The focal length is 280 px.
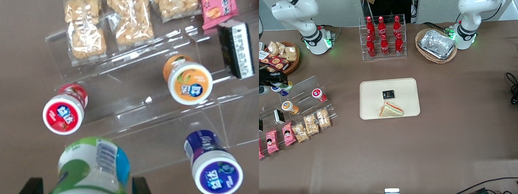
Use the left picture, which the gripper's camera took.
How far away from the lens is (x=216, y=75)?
517 mm

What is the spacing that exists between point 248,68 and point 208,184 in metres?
0.165

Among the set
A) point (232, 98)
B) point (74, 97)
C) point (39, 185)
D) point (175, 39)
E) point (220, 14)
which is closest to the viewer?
point (39, 185)

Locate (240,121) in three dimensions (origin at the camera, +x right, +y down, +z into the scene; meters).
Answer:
(0.212, 0.047, 0.548)

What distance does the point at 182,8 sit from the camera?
436mm

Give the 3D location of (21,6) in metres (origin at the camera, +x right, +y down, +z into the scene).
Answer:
(-0.199, -0.167, 0.490)

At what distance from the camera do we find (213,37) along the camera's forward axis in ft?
1.611

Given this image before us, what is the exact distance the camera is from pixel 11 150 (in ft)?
1.898

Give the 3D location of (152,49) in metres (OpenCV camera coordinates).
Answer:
(0.042, -0.086, 0.502)

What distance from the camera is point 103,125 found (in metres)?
0.558

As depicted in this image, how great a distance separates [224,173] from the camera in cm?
32.8

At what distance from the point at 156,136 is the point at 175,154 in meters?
0.059

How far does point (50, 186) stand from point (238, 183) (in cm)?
41.9

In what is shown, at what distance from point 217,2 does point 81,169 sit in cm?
36.7

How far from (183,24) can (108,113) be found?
22.1 cm

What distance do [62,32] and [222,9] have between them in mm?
277

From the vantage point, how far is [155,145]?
0.571m

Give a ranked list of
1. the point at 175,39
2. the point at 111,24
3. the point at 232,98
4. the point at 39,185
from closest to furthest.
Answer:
the point at 39,185, the point at 111,24, the point at 175,39, the point at 232,98

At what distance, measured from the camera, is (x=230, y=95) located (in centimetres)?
53.2

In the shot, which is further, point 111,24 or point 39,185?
point 111,24

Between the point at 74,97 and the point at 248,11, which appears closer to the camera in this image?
the point at 74,97

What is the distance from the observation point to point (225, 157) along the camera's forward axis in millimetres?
326
